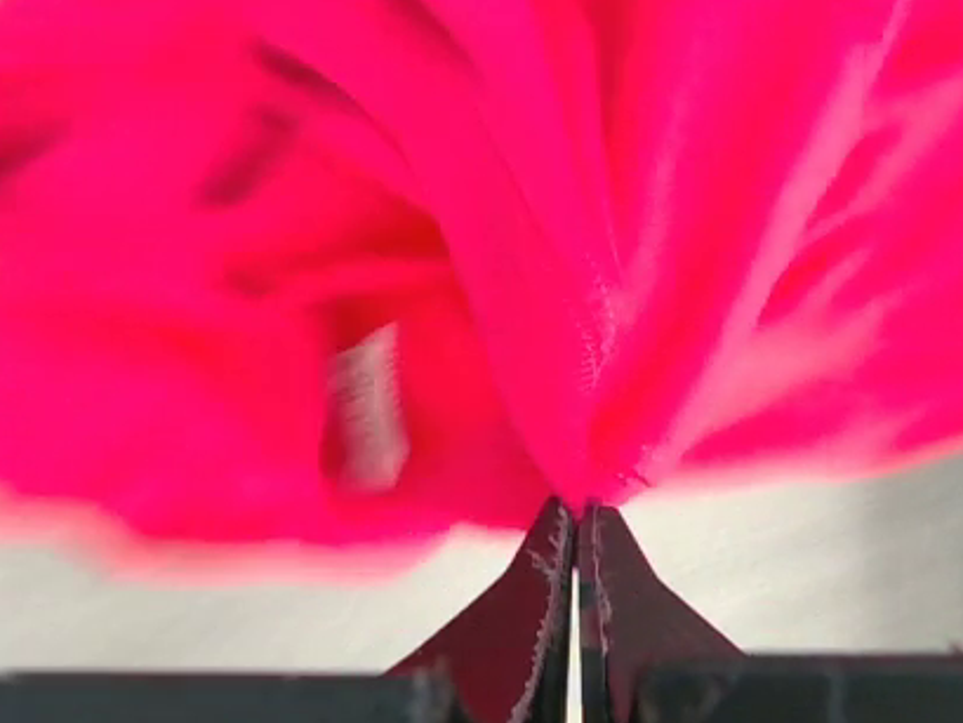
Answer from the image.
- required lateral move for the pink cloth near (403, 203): left
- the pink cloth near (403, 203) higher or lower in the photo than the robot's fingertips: higher
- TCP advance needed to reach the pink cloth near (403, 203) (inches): 5.4
